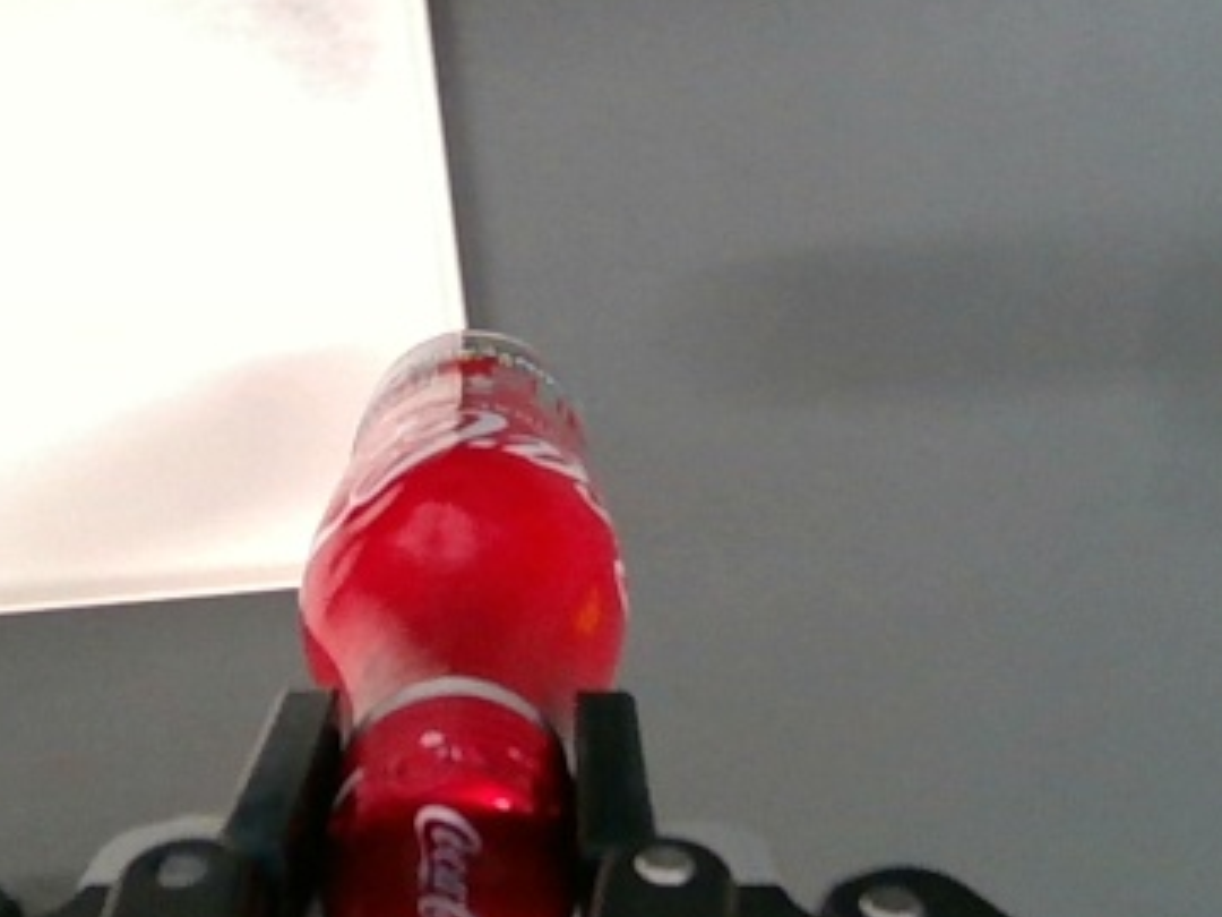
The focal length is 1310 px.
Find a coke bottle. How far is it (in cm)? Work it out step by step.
Location: (459, 623)
Edge pixels: (313, 670), (616, 670)
Span in the image = 616 - 313 = 303 px
Real span ≈ 4.0 cm
Distance from the camera = focal length * real span / span in the image = 1310 * 4.0 / 303 = 17.3 cm
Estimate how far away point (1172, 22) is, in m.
0.432
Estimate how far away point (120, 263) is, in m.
0.455
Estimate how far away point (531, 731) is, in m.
0.136
